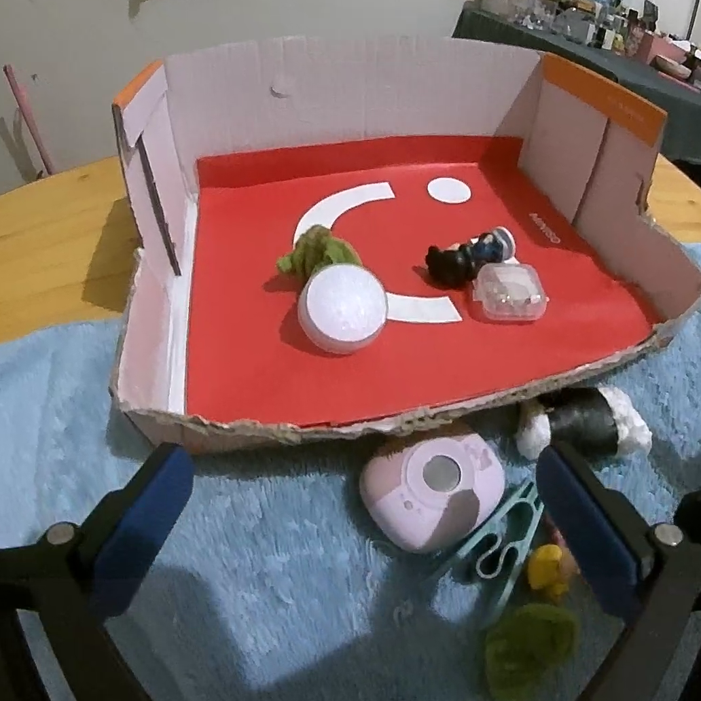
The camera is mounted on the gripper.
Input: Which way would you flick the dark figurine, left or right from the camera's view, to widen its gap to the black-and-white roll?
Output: left
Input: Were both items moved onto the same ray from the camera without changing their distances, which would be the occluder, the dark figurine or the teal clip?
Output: the teal clip
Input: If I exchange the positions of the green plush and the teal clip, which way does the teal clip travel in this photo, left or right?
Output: left
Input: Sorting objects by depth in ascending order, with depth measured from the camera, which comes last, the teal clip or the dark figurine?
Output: the dark figurine
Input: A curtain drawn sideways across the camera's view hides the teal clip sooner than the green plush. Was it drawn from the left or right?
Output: right
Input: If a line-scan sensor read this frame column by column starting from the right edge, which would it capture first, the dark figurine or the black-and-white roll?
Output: the black-and-white roll
